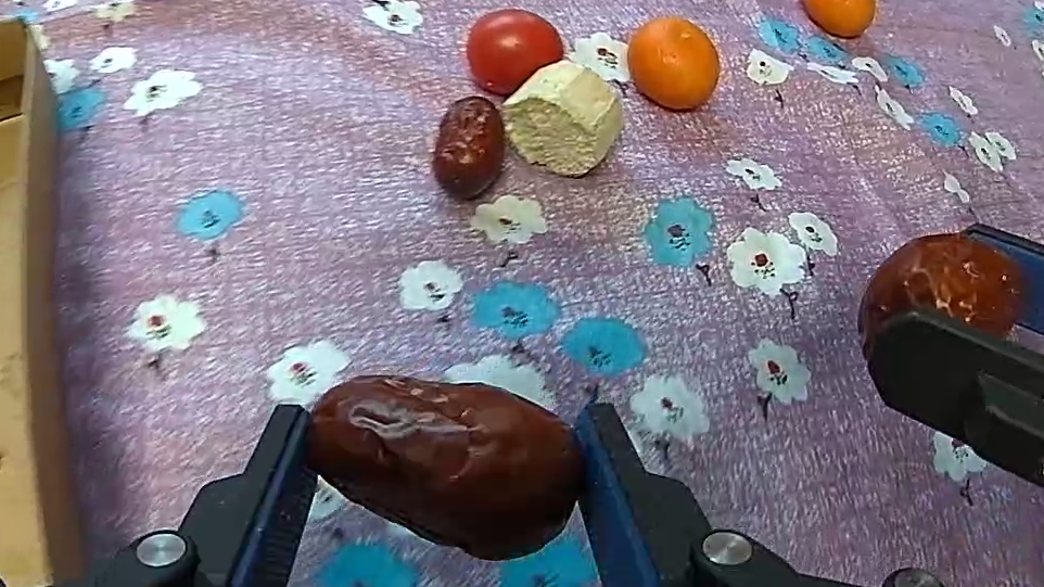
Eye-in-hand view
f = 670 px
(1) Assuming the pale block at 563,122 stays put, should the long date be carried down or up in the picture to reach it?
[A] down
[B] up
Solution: [B] up
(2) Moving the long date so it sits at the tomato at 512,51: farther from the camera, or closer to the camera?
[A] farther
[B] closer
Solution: [A] farther
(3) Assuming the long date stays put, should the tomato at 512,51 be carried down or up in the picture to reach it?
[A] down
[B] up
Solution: [A] down
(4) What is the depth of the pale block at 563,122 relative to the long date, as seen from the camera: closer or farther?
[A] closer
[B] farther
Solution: [B] farther
